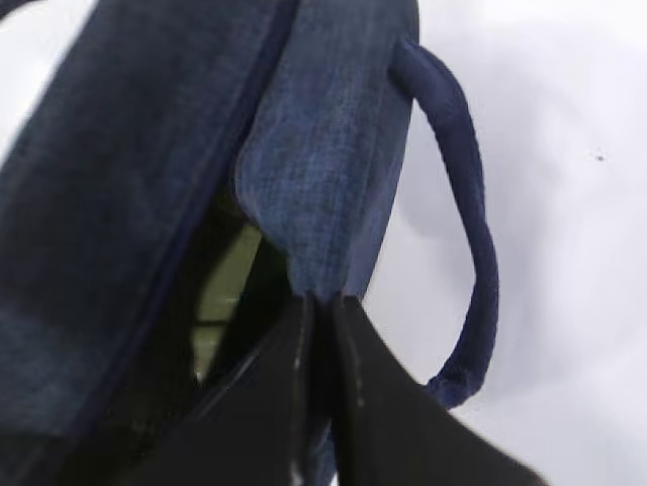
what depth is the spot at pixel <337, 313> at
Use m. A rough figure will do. Around 0.11 metres.
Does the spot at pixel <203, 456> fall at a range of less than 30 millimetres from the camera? No.
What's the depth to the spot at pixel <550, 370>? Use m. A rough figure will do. Close to 0.30 metres.
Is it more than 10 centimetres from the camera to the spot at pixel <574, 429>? Yes.
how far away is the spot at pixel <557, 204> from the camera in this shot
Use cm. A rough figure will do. Somewhere near 34 centimetres.
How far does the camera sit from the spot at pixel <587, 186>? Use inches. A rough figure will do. 13 inches or so.
